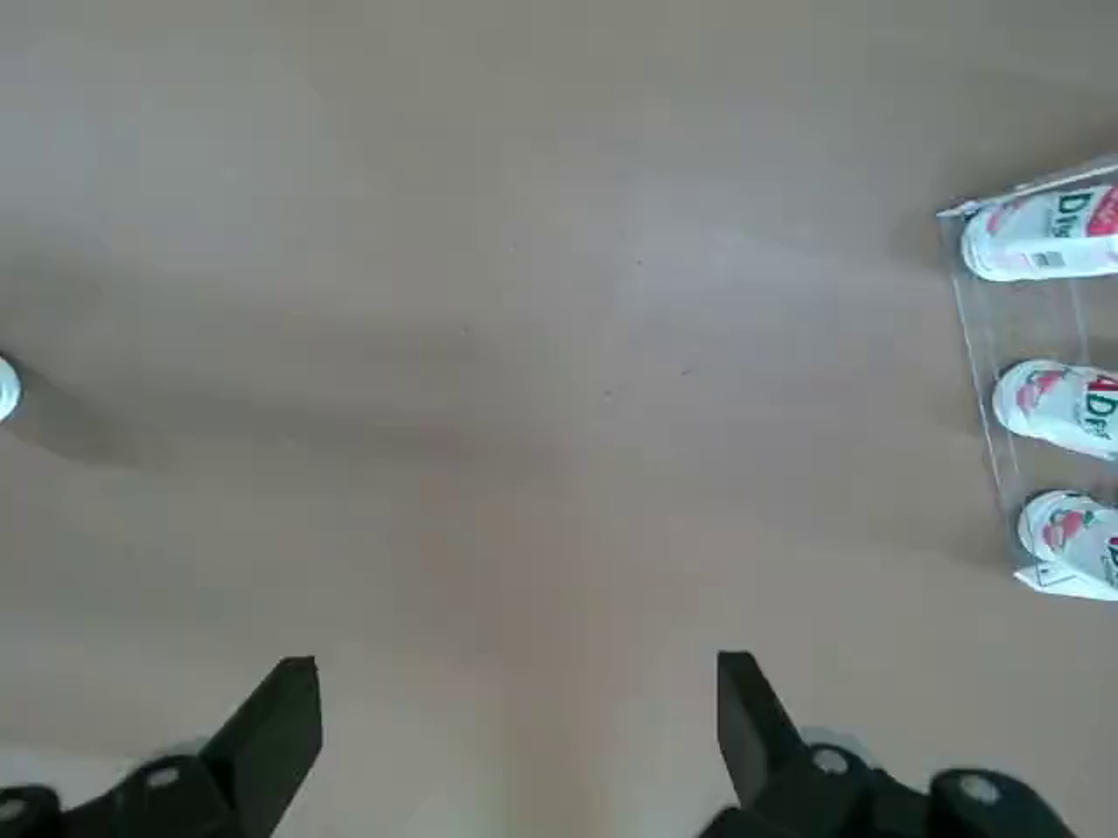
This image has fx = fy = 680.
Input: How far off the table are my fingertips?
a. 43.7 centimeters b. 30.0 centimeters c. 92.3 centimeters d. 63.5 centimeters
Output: a.
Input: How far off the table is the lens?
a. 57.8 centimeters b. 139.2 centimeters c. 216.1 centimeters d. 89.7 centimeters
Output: a.
